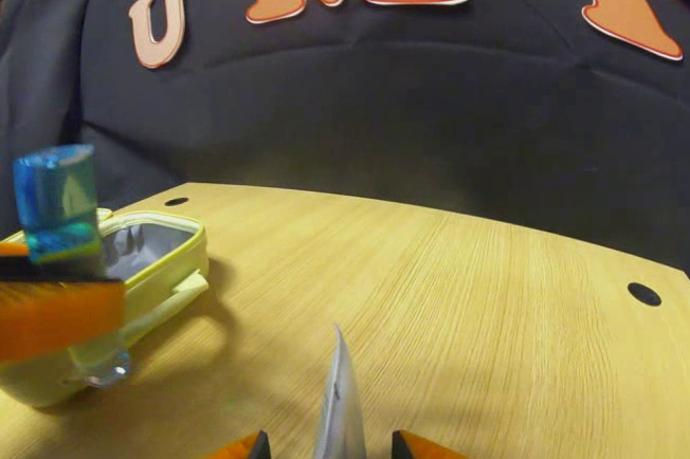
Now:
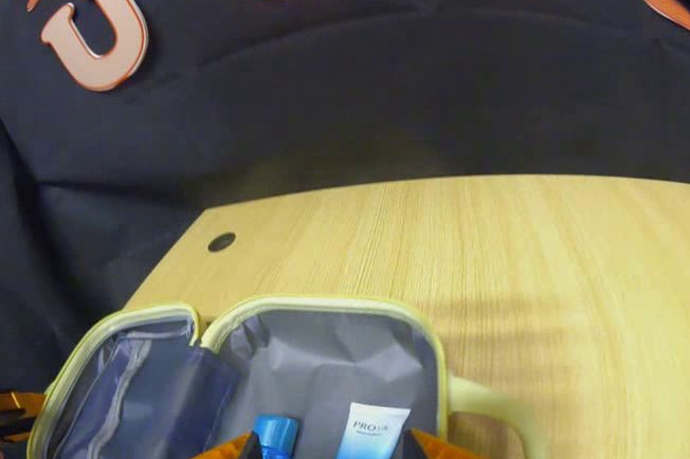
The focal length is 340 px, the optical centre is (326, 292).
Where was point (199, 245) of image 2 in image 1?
[160, 200]
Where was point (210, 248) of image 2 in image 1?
[166, 203]
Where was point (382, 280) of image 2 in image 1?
[242, 239]
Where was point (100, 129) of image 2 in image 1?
[137, 96]
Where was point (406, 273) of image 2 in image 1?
[262, 238]
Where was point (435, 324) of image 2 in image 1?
[247, 268]
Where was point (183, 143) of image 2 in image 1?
[183, 122]
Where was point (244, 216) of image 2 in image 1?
[206, 191]
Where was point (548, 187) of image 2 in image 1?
[443, 212]
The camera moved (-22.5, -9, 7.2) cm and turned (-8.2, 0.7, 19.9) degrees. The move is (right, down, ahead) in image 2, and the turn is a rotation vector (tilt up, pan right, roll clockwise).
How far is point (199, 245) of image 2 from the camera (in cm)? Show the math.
Same point in image 1: (160, 200)
Lens distortion: too large to triangulate
Depth by eye ≈ 56.4 cm
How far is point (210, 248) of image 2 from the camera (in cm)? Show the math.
Same point in image 1: (166, 203)
Lens distortion: too large to triangulate
Depth by eye ≈ 54.8 cm
